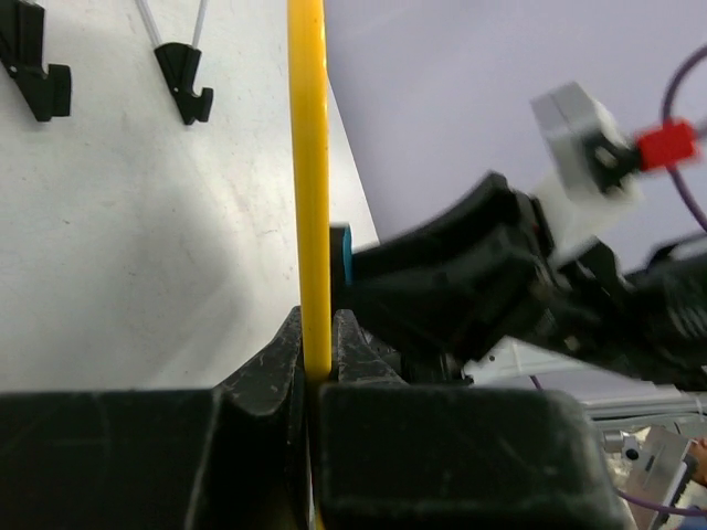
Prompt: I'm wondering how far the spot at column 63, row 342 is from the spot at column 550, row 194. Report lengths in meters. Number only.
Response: 0.300

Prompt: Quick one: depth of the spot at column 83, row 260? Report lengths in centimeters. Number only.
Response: 28.6

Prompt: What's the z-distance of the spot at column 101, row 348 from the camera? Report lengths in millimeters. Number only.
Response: 284

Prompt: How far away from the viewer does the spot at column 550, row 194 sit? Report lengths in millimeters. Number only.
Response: 241

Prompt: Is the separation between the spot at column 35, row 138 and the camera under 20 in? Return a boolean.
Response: True

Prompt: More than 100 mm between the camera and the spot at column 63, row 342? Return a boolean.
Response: True

